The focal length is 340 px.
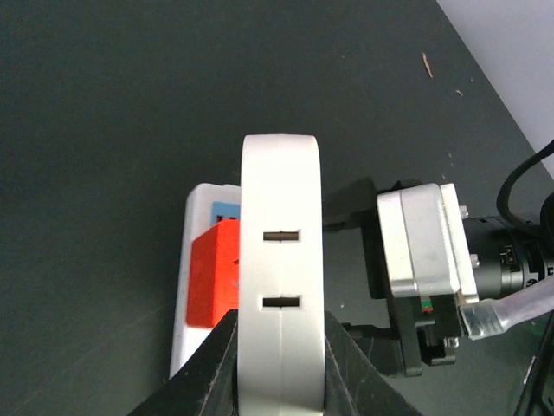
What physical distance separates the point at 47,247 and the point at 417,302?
0.226 metres

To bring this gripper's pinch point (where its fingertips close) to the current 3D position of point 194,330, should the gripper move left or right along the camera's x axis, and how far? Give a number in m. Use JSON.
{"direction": "left", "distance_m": 0.054}

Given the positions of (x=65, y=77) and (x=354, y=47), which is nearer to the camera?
(x=65, y=77)

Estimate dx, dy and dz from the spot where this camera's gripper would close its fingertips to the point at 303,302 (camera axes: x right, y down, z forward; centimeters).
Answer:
(0.5, -1.3, -2.1)

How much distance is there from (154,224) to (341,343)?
209 millimetres

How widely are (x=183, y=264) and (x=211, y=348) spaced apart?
6.62 inches

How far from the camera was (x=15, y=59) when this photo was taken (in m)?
0.238

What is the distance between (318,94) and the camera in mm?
369

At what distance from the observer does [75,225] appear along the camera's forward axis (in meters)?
0.229

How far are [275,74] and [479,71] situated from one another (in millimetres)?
412

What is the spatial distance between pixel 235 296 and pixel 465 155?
1.403 feet

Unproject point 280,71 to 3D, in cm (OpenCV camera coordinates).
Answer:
(0.3, -14.4, 35.2)

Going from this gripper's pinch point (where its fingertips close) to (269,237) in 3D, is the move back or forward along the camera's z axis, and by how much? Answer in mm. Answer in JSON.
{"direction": "back", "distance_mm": 18}

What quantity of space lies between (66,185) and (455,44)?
1.941 feet

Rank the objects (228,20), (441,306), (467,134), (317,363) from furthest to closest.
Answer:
(467,134), (228,20), (441,306), (317,363)

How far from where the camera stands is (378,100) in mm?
416

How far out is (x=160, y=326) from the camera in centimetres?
23.7

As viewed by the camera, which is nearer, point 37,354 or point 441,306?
point 441,306

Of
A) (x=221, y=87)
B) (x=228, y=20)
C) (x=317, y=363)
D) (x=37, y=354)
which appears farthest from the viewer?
(x=228, y=20)

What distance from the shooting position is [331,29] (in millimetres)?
409

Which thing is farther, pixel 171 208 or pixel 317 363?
pixel 171 208

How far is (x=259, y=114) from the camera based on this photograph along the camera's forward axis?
32.5 cm

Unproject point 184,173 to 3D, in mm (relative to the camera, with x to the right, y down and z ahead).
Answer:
(-75, -30, 275)

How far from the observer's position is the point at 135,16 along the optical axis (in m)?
0.291

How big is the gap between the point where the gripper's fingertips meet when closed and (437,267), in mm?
61

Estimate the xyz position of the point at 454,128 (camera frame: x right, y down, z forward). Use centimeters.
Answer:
(25.0, -11.6, 47.9)

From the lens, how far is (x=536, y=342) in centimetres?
43.4
